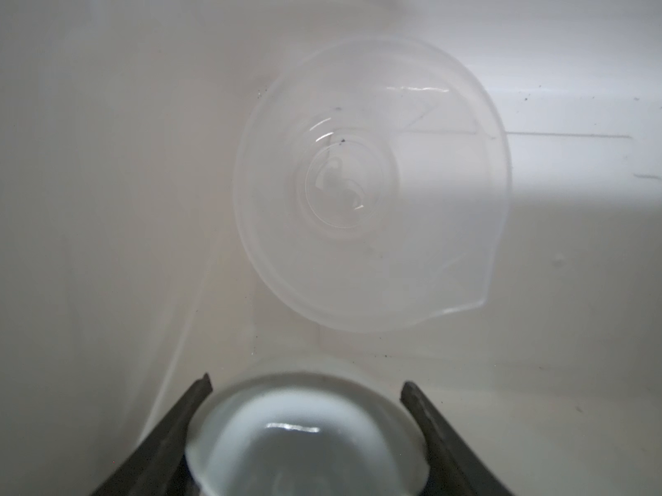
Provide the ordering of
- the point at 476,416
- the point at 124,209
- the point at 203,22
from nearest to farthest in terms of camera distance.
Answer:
1. the point at 203,22
2. the point at 124,209
3. the point at 476,416

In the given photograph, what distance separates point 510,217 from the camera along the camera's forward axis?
177mm

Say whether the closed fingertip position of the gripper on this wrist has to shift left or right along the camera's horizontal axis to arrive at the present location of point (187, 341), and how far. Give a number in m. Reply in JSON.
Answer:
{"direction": "left", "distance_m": 0.094}

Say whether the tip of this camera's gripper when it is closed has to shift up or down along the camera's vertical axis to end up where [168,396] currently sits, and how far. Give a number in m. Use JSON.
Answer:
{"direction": "down", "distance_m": 0.056}

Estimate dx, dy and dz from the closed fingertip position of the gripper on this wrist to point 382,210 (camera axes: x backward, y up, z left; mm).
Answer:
(-79, 70, -40)

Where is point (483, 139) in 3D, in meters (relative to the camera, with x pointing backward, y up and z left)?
(-0.167, 0.059, -0.087)

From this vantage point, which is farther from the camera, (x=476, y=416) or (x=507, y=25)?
(x=476, y=416)

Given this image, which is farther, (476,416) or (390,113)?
(476,416)

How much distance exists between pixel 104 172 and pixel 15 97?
0.227 ft

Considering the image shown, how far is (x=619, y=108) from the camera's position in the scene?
164 mm

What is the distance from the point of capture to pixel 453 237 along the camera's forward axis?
7.03 inches

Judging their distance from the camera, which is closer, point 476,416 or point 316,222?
point 316,222

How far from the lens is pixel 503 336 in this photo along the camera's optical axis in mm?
193

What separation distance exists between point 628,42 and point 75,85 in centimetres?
31.5

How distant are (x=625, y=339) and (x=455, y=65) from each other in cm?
19.1

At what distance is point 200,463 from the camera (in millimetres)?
66

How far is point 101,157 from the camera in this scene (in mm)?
165

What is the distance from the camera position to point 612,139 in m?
0.17

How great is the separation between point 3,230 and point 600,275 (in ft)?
1.29

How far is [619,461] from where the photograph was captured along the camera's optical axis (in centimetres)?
21.9

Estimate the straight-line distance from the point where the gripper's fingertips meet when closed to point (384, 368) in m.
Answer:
0.12

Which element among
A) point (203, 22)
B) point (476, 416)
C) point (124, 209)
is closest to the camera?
point (203, 22)

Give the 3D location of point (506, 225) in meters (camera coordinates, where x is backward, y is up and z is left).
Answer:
(-0.178, 0.013, -0.105)

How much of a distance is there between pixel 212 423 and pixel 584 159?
219 millimetres

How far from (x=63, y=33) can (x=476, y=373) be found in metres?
0.33

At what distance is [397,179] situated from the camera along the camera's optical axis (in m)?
0.17

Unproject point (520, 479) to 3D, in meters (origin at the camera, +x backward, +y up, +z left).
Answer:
(-0.222, -0.158, -0.137)
